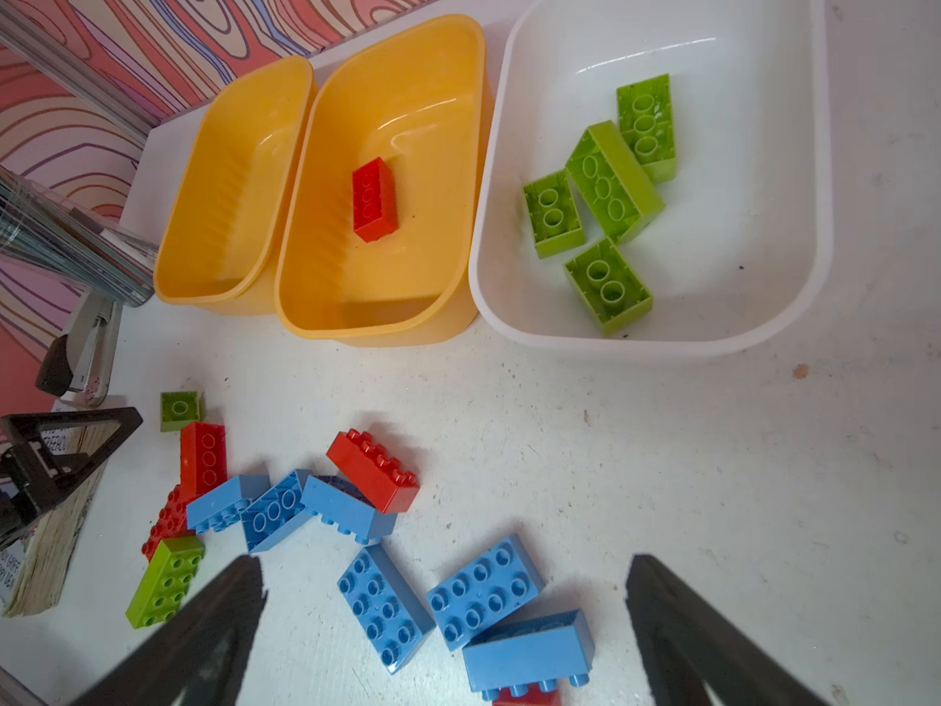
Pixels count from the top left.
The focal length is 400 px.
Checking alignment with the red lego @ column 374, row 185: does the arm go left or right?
left
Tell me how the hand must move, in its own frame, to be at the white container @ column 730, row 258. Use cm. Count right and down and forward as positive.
(+17.5, -2.8, +16.9)
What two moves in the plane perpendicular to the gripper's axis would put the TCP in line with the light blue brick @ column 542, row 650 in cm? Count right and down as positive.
(+5.3, +12.8)
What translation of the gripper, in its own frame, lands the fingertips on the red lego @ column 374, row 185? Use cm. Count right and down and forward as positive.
(-5.5, -5.2, +31.3)
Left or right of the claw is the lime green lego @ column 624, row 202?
right
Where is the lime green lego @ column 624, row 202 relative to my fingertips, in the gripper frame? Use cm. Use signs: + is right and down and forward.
(+11.5, -5.5, +18.9)
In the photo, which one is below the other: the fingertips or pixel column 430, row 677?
Pixel column 430, row 677
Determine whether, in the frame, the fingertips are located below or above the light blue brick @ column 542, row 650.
Above
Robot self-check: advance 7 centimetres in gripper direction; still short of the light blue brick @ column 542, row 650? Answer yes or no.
No
